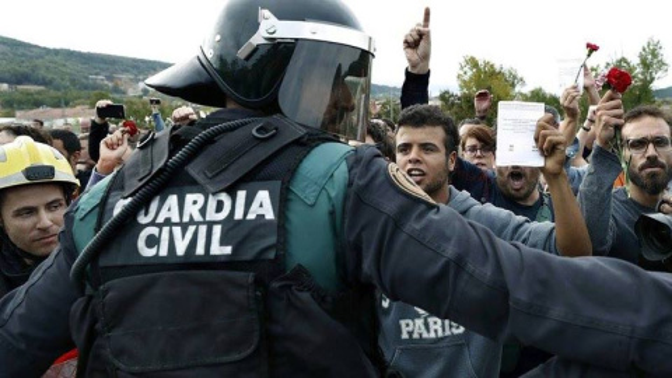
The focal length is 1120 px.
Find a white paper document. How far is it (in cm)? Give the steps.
Location: (518, 133)
Edge pixels: (518, 101), (518, 164)
Apparent size = 164 - 101 = 63 px
True size ≈ 28.0 cm
Distance from the camera = focal length * true size / apparent size = 1120 * 28.0 / 63 = 497.8 cm
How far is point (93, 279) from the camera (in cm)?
348.9
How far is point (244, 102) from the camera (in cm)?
370.5
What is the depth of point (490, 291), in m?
3.129
